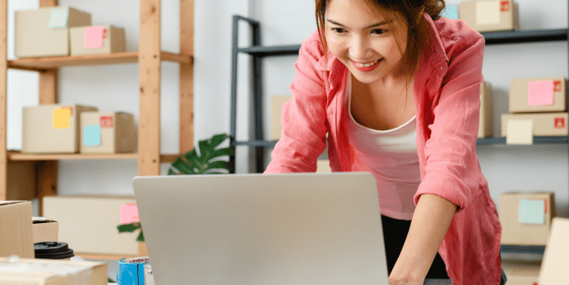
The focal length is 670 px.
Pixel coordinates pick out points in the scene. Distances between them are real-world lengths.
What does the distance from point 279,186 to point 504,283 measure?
2.41 feet

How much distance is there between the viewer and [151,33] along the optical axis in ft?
9.43

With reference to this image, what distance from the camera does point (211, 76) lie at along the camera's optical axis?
10.2ft

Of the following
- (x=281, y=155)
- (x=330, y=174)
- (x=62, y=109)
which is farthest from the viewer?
(x=62, y=109)

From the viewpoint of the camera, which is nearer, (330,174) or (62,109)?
(330,174)

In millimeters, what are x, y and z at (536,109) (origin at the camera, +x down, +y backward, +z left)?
(-119, -2439, -919)

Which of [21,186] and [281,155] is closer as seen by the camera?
[281,155]

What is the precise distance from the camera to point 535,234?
2.40 meters

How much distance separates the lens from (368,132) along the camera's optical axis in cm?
132

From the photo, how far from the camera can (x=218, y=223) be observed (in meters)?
0.84

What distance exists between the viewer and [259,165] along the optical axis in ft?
9.86

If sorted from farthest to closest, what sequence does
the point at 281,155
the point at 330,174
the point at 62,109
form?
the point at 62,109, the point at 281,155, the point at 330,174

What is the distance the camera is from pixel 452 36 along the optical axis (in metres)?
1.24

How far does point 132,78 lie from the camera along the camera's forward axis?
10.7 feet

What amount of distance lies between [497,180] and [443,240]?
1.71 metres

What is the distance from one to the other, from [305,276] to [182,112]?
2.36 m

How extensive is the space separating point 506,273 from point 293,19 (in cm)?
143

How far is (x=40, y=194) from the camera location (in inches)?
133

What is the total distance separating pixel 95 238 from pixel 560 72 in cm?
207

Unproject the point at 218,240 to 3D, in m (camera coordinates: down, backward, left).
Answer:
(0.13, -0.85, 0.08)

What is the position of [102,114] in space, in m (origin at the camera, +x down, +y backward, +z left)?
(-0.12, -2.97, 0.81)

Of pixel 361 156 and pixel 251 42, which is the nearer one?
pixel 361 156

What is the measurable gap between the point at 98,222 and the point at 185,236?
86.1 inches
